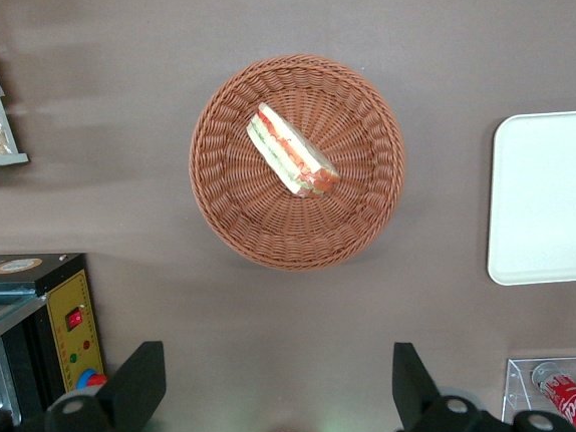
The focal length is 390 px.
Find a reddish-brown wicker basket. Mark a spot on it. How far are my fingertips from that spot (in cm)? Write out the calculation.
Where the fingertips would meet: at (281, 348), depth ≈ 16.3 cm
Reddish-brown wicker basket: at (284, 231), depth ≈ 59.3 cm
Forward = object depth - fingertip depth = 59.3 - 16.3 = 43.0 cm
Right of the fingertips ≈ -2.8 cm
Down from the fingertips ≈ -4.1 cm
Total distance = sqrt(forward^2 + right^2 + down^2) = sqrt(43.0^2 + (-2.8)^2 + (-4.1)^2) = 43.3 cm
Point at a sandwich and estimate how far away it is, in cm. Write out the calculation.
Position in the image: (300, 165)
Edges: (274, 170), (305, 138)
Size in pixels = sqrt((305 - 274)^2 + (170 - 138)^2) = 45 px
Actual size ≈ 5.4 cm
Distance = focal length * actual size / size in pixels = 390 * 5.4 / 45 = 46.8 cm
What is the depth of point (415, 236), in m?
0.61
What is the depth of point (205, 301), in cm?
64.0
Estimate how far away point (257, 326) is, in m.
0.65
